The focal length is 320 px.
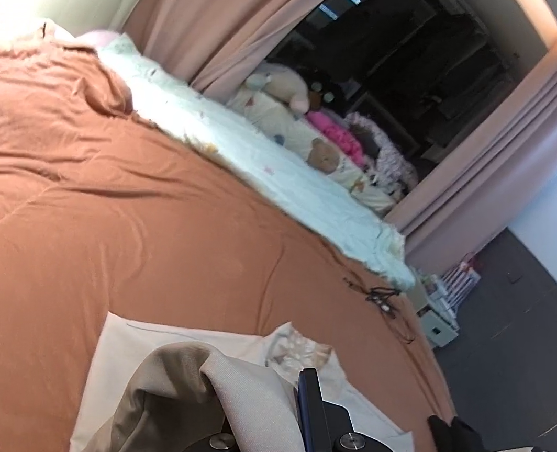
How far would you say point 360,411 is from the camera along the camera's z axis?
0.460m

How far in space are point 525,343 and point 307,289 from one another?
1.374 meters

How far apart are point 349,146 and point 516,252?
1.166m

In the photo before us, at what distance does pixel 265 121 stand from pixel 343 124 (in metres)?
0.476

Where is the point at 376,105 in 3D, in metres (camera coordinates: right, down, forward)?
(0.594, -0.777, 1.861)

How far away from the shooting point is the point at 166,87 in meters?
1.028

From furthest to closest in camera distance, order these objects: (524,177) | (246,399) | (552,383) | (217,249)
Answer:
1. (524,177)
2. (552,383)
3. (217,249)
4. (246,399)

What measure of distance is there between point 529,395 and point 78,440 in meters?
1.717

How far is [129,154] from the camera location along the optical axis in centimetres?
61.9

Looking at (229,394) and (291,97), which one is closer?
(229,394)

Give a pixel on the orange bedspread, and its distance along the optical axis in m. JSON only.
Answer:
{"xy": [72, 224], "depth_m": 0.386}

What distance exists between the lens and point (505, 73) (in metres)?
1.460

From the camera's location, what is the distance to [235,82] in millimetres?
1280

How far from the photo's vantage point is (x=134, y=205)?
1.681ft

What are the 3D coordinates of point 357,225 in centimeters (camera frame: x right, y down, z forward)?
(29.1, -0.6, 116.9)

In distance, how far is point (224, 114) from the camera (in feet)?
3.753

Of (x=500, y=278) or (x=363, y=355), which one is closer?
(x=363, y=355)

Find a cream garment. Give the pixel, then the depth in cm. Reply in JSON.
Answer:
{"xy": [124, 365], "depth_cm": 28.2}

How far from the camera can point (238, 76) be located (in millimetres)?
1264
